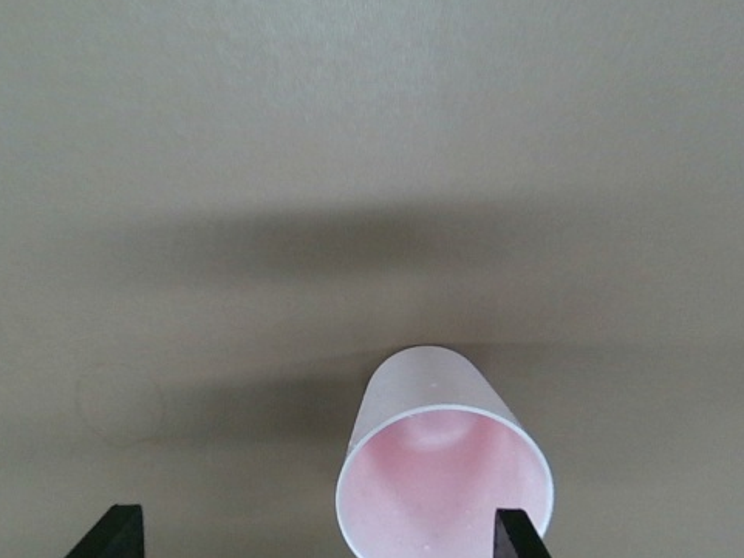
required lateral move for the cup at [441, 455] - Right
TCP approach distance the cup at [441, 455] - 12cm
